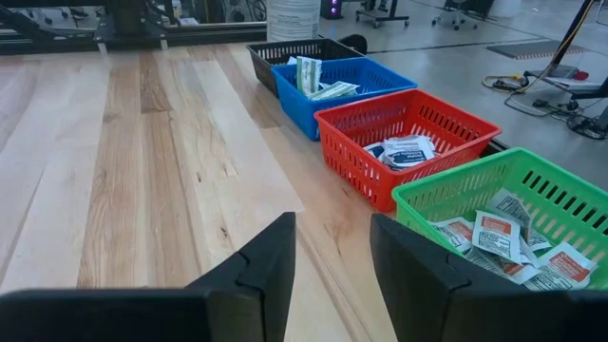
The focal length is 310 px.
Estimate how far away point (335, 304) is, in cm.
20.6
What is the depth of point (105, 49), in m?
0.559
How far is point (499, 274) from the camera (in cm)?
22.0
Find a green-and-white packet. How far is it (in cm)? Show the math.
Location: (309, 66)
Endpoints: (296, 75), (319, 77)
Apparent span = sqrt((319 - 296)^2 + (77 - 75)^2) = 23 px
Physical span ≈ 3.1 cm
Distance = focal length * physical span / apparent span = 310 * 3.1 / 23 = 41.8 cm
